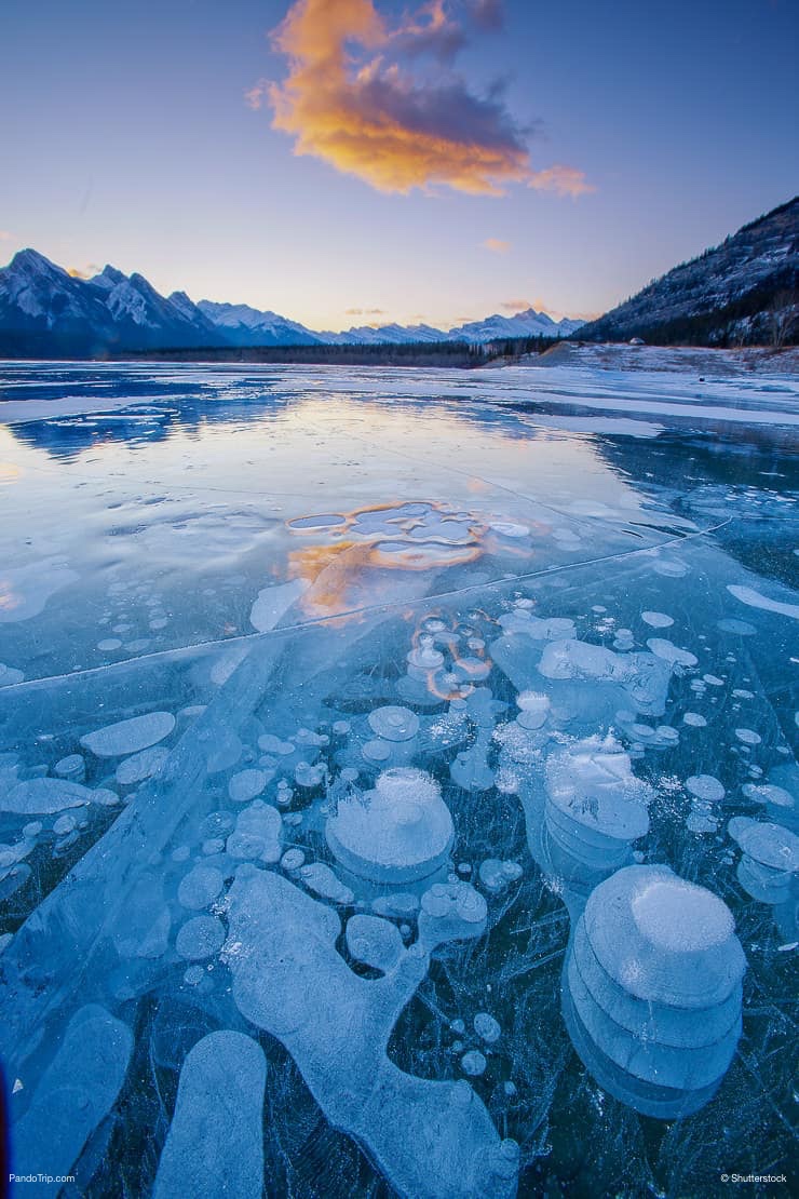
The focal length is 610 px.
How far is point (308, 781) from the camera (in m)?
1.534
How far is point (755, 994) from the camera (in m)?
1.122
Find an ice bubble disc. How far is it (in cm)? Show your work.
Pixel: (664, 938)
Opposite edges: (593, 890), (736, 987)
Span in pixels = √((736 − 593)² + (987 − 890)²) = 173 px
True span ≈ 33.2 cm
Depth = focal length × true span / span in pixels = 610 × 33.2 / 173 = 117.1 cm
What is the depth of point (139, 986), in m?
1.147
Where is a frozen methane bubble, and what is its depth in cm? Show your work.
Pixel: (655, 991)
Opposite edges: (646, 865), (665, 1118)
Span in pixels = √((665 − 646)² + (1118 − 865)²) = 254 px
True span ≈ 46.2 cm
Depth = focal length × true span / span in pixels = 610 × 46.2 / 254 = 111.0 cm
